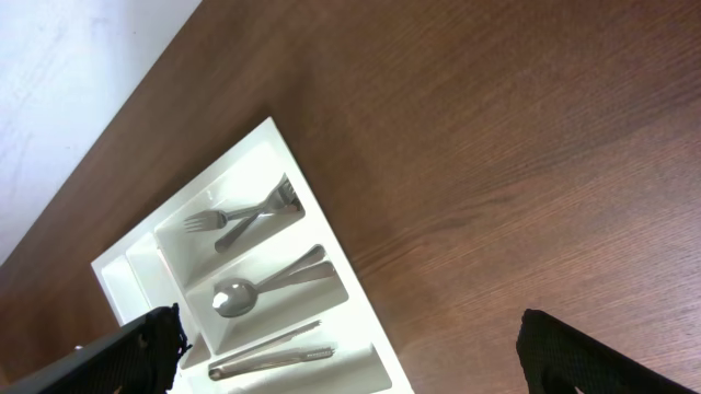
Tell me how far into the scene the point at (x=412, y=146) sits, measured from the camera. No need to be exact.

around 15 in

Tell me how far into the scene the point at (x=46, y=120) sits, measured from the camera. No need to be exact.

around 20 in

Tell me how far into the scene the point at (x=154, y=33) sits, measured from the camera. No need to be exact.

around 19 in

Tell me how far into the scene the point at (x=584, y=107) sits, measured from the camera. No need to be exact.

around 12 in

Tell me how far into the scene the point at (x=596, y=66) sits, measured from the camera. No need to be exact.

around 12 in

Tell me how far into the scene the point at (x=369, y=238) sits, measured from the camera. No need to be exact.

around 16 in

